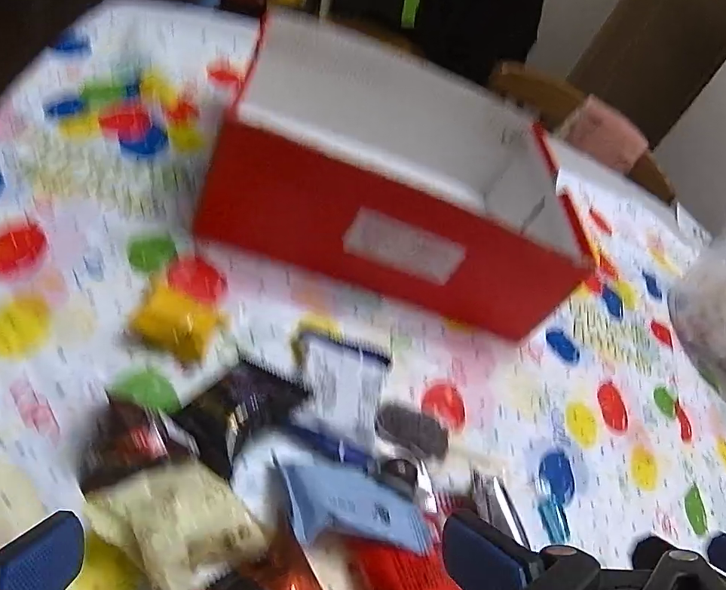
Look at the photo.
the spot at (691, 50) camera distance:
219.5cm.
viewer distance to the spot at (571, 1):
203.7cm.
the spot at (418, 554) vs the spot at (660, 210) closest:
The spot at (418, 554).
the spot at (42, 419) / the spot at (10, 468) distance:
3.4cm.
